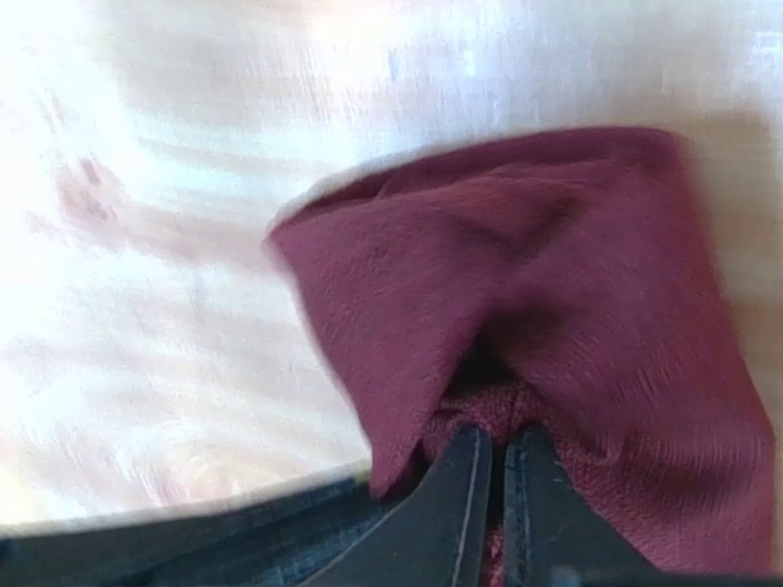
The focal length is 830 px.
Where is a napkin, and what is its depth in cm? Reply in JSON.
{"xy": [564, 285], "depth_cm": 12.9}
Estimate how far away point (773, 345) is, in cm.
15.0
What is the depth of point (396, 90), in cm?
17.3
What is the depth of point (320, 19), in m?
0.18
